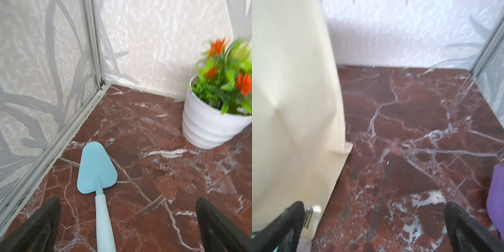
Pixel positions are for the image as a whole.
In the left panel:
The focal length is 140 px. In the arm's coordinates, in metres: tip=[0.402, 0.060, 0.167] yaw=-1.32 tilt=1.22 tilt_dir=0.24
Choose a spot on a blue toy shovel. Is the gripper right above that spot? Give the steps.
Blue toy shovel: pixel (96, 167)
Spot straight below the gripper: (125, 239)
Error right in the image: about -0.059 m
Error up in the image: about 0.101 m
Image right, in the arm's axes = (cos(yaw), sin(yaw)) = (cos(-1.32), sin(-1.32)) = (0.248, -0.969)
Image up, in the arm's axes = (-sin(yaw), cos(yaw)) = (0.969, 0.248)
Move = error right * image right + error up * image up = -0.059 * (0.248, -0.969) + 0.101 * (0.969, 0.248) = (0.083, 0.082) m
Target = tip + move = (0.402, 0.060) + (0.083, 0.082) = (0.485, 0.142) m
Length of the move = sqrt(0.083^2 + 0.082^2) = 0.117 m
Lined up (within 0.02 m)? 0.117 >= 0.02, so no
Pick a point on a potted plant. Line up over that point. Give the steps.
Potted plant: pixel (220, 104)
Spot straight below the gripper: (125, 239)
Error right in the image: about 0.153 m
Error up in the image: about 0.156 m
Image right, in the arm's axes = (cos(yaw), sin(yaw)) = (cos(-1.32), sin(-1.32)) = (0.248, -0.969)
Image up, in the arm's axes = (-sin(yaw), cos(yaw)) = (0.969, 0.248)
Move = error right * image right + error up * image up = 0.153 * (0.248, -0.969) + 0.156 * (0.969, 0.248) = (0.189, -0.110) m
Target = tip + move = (0.402, 0.060) + (0.189, -0.110) = (0.591, -0.050) m
Length of the move = sqrt(0.189^2 + (-0.110)^2) = 0.219 m
Lined up already (within 0.02 m)? 0.219 >= 0.02, so no
